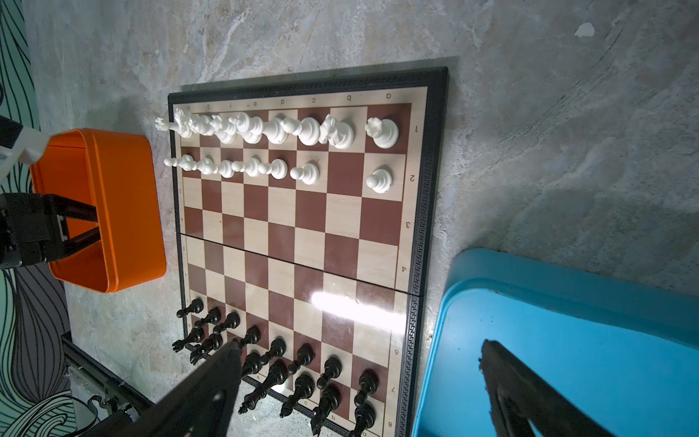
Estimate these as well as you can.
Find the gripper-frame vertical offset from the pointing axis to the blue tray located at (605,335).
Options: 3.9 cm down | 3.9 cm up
3.9 cm down
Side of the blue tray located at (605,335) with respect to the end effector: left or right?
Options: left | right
right
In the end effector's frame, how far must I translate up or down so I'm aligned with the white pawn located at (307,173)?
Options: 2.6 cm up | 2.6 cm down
2.6 cm up
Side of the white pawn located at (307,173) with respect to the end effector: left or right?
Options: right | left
left
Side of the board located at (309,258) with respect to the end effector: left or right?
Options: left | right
left
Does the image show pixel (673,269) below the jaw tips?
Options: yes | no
no
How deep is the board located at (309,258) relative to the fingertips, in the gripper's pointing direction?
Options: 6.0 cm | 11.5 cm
11.5 cm
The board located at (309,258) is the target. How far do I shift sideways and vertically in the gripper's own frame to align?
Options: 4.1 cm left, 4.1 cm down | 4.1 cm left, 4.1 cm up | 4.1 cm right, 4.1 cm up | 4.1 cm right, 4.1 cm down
4.1 cm left, 4.1 cm down
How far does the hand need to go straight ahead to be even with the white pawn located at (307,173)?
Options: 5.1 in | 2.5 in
5.1 in
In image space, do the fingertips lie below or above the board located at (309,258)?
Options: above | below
below
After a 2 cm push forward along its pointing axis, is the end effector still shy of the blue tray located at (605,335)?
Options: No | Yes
Yes
